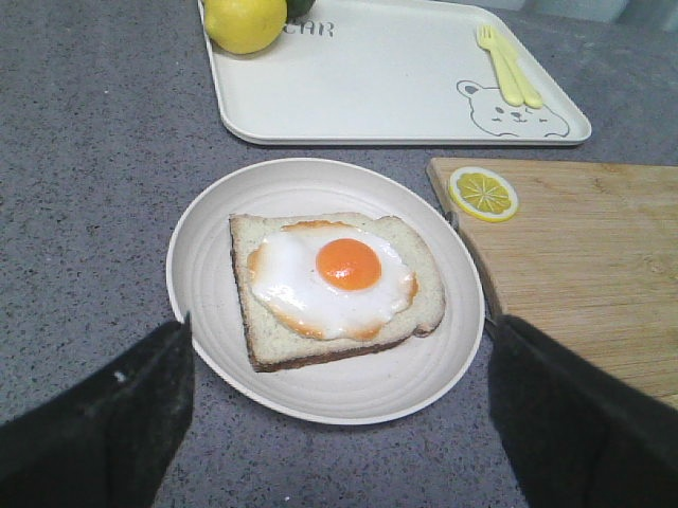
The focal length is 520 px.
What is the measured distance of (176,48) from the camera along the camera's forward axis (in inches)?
19.19

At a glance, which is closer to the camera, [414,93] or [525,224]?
[525,224]

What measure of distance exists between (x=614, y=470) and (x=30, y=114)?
431 millimetres

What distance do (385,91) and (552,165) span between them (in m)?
0.177

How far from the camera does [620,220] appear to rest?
1.497 ft

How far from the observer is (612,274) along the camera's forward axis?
40.8 cm

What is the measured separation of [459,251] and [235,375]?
0.574ft

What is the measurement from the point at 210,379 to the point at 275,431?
4.6cm

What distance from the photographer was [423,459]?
287mm

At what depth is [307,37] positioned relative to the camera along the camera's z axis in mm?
555

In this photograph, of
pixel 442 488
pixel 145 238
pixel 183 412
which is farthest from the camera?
pixel 145 238

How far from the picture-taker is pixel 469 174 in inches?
17.23

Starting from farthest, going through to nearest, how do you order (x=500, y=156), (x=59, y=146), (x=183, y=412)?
(x=500, y=156) → (x=59, y=146) → (x=183, y=412)

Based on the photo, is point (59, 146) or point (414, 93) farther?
point (414, 93)

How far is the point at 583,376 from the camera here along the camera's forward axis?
0.269 feet

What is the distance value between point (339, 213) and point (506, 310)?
0.435 ft

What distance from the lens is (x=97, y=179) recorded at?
14.29 inches

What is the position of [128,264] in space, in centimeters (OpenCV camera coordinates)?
(-13.1, 2.1, 32.4)

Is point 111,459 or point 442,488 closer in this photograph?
point 111,459

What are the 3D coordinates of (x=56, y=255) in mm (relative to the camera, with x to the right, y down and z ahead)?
(-171, 15, 316)

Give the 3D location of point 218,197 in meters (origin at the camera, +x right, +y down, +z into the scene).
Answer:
(-0.081, -0.022, 0.350)

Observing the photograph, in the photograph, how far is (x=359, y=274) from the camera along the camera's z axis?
1.068 ft

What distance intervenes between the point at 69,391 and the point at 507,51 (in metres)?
0.655
